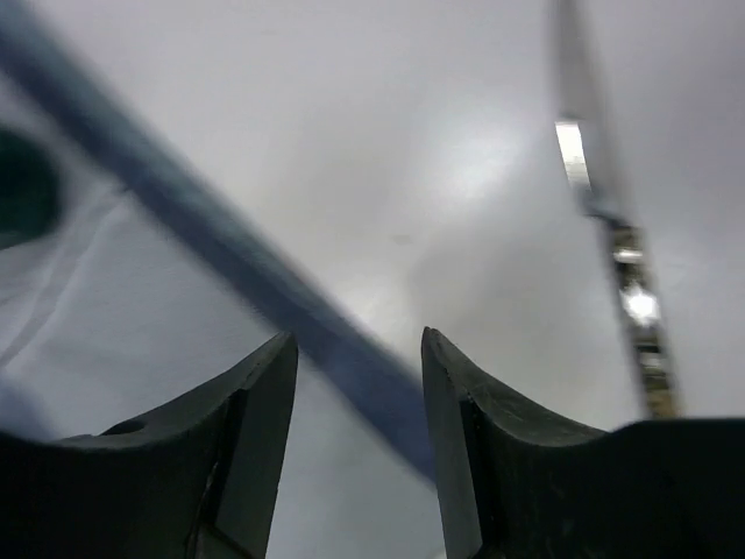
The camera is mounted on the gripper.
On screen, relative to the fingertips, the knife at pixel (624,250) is higher.
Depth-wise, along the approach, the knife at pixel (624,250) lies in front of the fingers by 6.3 centimetres.
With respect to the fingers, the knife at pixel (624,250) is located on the right.
